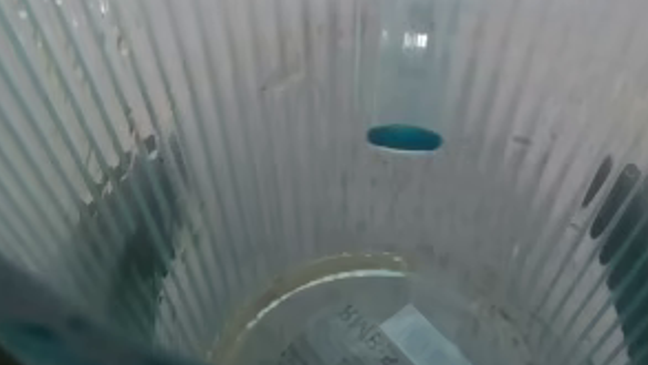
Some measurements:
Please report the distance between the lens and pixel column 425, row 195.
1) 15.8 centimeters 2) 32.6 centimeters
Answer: 1
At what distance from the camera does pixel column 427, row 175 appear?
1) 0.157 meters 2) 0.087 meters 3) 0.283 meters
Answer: 1
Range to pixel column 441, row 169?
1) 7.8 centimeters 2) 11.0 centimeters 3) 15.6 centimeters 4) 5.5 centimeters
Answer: 3
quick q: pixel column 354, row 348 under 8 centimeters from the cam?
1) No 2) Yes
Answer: 1
